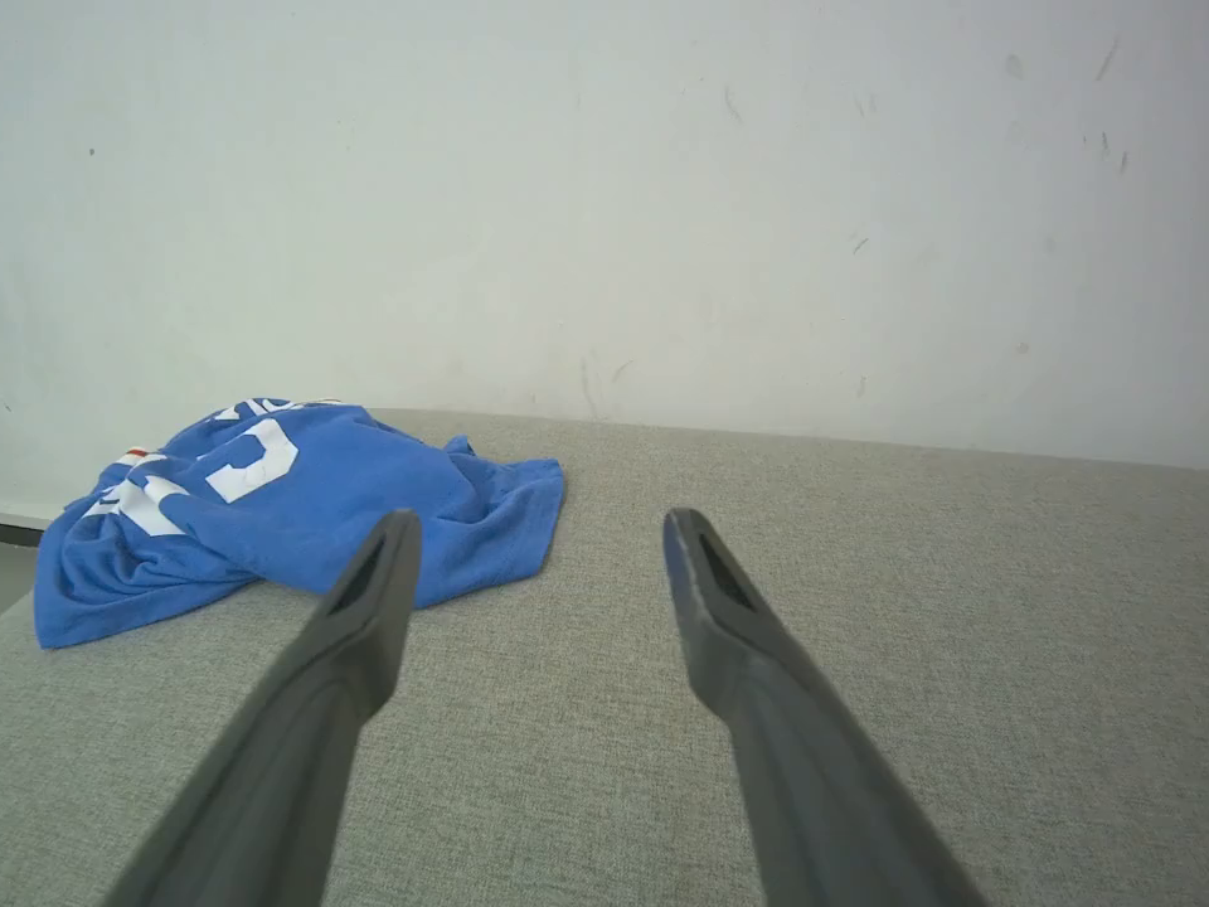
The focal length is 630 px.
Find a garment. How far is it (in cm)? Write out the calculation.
Position in the image: (229, 508)
Edge pixels: (43, 535), (561, 478)
Size in the image = √((561 - 43)² + (535 - 478)²) = 521 px
Real size ≈ 29.1 cm
Distance from the camera = focal length × real size / size in the image = 630 × 29.1 / 521 = 35.2 cm
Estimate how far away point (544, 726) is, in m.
0.25
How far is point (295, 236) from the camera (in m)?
0.64
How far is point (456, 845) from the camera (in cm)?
21.2
